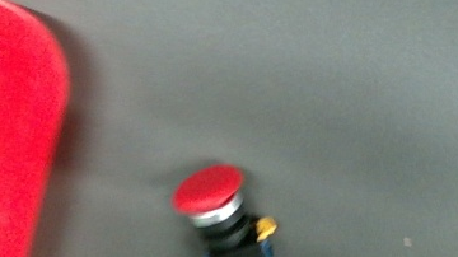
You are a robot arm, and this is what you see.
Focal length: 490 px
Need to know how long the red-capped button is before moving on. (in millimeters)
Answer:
40
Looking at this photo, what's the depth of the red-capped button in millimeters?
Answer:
267
